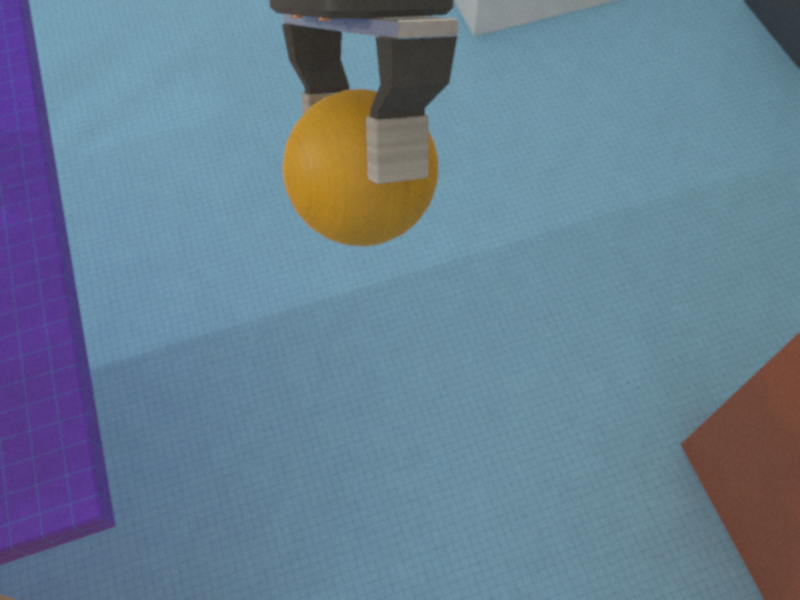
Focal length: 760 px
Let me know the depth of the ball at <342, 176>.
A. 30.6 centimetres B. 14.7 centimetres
A
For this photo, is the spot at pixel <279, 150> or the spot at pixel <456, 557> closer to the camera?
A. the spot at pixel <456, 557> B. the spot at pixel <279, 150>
A
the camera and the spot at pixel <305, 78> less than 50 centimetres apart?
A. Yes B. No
A
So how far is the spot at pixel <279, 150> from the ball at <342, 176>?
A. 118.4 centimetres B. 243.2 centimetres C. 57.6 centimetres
A
